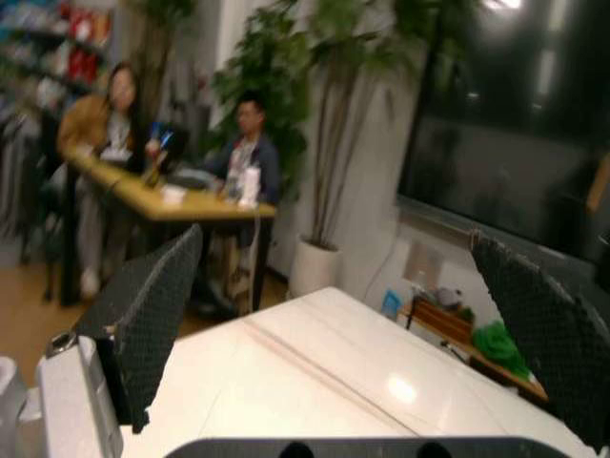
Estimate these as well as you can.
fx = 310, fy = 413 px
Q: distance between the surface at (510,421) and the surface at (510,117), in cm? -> Approximately 182.9 centimetres.
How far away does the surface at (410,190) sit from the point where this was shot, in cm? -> 235.4 centimetres.
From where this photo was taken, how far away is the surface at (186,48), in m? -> Around 3.218 metres.
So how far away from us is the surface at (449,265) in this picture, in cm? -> About 231.3 centimetres from the camera.
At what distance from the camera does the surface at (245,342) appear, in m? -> Somewhere near 0.603 metres.
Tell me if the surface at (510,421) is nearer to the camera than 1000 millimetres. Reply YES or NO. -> YES
